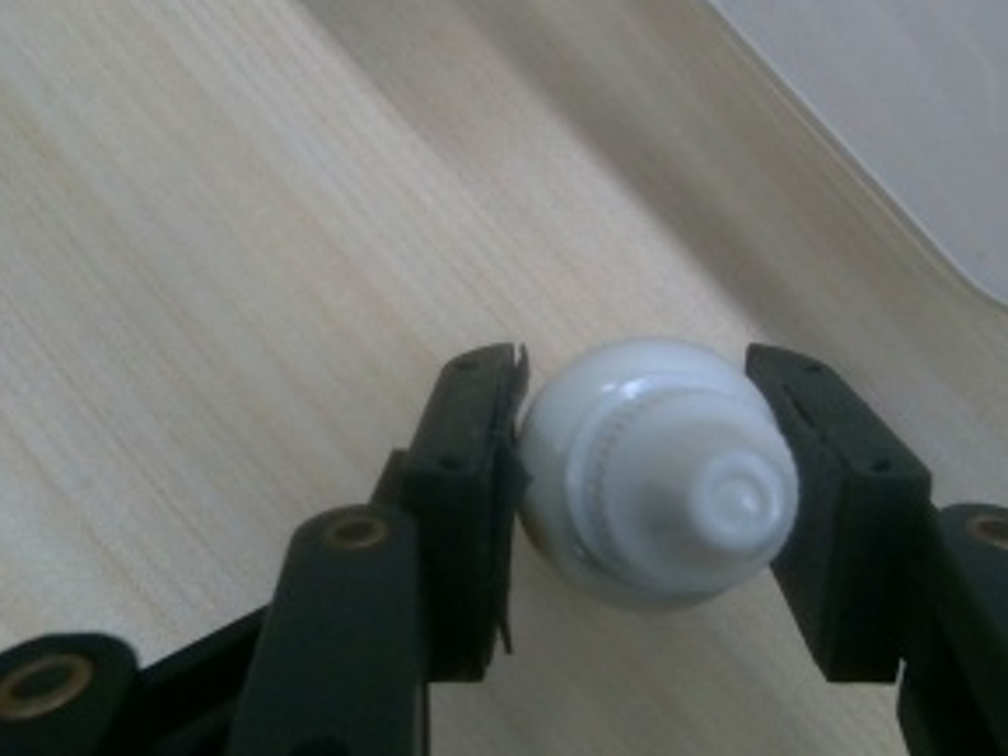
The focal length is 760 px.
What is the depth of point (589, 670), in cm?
13.0
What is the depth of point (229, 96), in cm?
13.5
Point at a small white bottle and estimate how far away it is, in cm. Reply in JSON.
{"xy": [659, 502], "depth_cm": 7.0}
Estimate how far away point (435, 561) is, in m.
0.073
